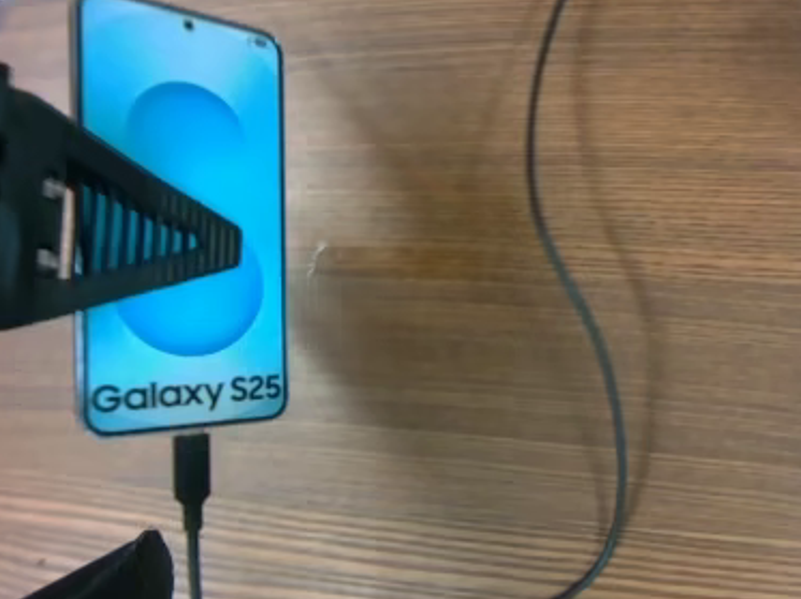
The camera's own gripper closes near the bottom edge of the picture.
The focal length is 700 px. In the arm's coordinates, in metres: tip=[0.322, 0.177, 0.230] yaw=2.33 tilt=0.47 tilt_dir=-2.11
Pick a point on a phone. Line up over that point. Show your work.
Phone: pixel (177, 84)
Going straight down, the gripper lands at: (578, 409)
Gap right in the image ≈ -0.130 m
Gap up in the image ≈ 0.119 m
Image right, in the arm's axes = (cos(yaw), sin(yaw)) = (cos(2.33), sin(2.33)) = (-0.688, 0.725)
Image up, in the arm's axes = (-sin(yaw), cos(yaw)) = (-0.725, -0.688)
Move = gap right × image right + gap up × image up = -0.130 × (-0.688, 0.725) + 0.119 × (-0.725, -0.688) = (0.003, -0.176) m
Target = tip + move = (0.322, 0.177) + (0.003, -0.176) = (0.325, 0.001) m
Distance to move = √(0.003² + (-0.176)²) = 0.176 m
Already lined up (within 0.02 m)? 0.176 ≥ 0.02, so no
